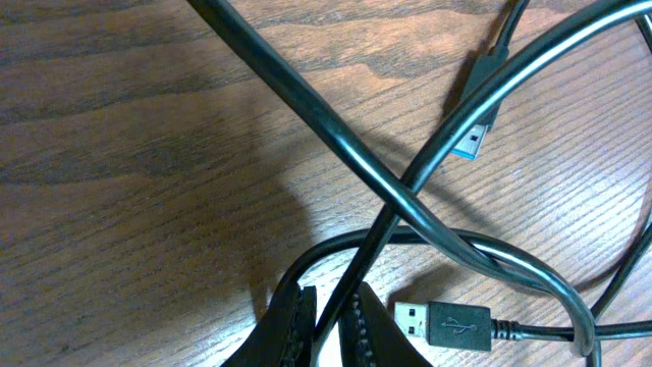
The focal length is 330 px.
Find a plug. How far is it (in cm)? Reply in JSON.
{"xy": [453, 325], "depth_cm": 12.3}
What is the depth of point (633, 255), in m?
0.169
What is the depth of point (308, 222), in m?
0.112
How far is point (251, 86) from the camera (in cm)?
10.4
